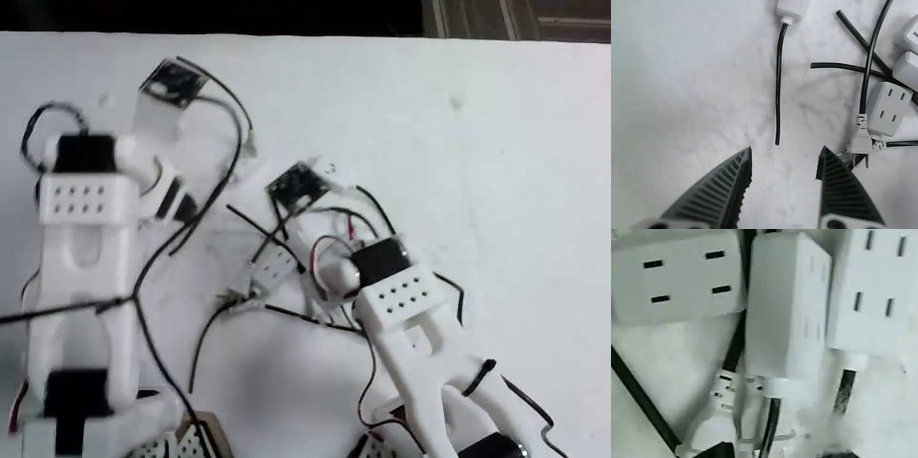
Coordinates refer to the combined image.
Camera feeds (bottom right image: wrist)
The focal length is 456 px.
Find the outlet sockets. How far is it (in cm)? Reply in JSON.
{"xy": [667, 291], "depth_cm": 16.1}
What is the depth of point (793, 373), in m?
0.161
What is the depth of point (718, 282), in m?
0.161
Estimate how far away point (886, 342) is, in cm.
17.2
